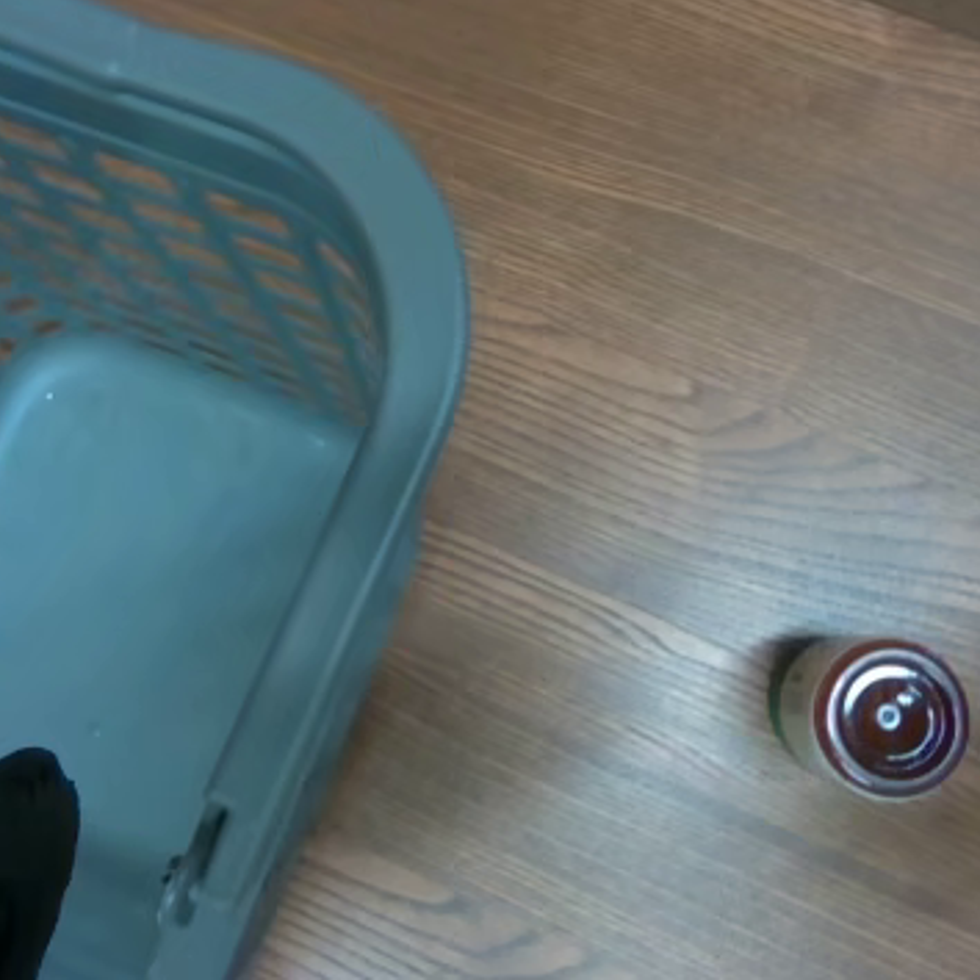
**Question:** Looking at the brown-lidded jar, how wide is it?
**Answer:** 7.9 cm

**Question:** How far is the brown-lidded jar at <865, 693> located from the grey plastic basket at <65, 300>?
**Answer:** 39.5 cm

